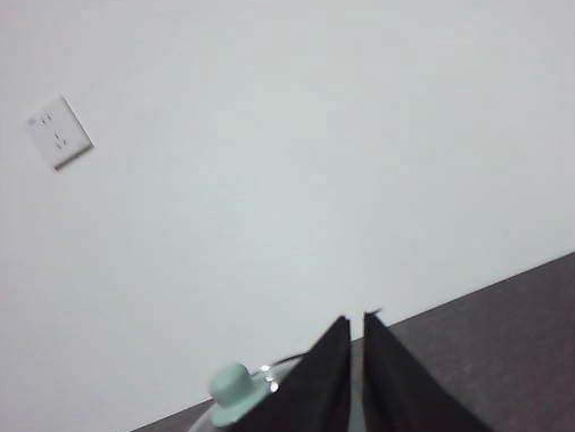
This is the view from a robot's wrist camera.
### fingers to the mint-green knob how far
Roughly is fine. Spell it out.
Eleven inches

